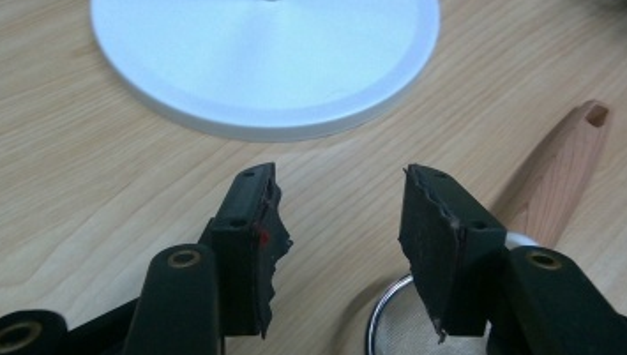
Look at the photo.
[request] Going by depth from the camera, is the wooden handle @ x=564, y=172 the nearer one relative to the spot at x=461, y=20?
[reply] yes
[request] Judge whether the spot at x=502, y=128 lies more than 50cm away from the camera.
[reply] no
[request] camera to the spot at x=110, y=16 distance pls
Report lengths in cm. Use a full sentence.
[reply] Looking through the camera, the spot at x=110, y=16 is about 21.6cm away.
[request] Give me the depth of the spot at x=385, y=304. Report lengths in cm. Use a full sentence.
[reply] In camera coordinates, the spot at x=385, y=304 has a depth of 15.8cm.
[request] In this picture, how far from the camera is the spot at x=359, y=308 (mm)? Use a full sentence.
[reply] Seen from the camera, the spot at x=359, y=308 lies at a depth of 164mm.
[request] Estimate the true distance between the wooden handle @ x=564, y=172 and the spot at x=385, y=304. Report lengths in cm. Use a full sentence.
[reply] The wooden handle @ x=564, y=172 and the spot at x=385, y=304 sit about 10.6cm from each other.
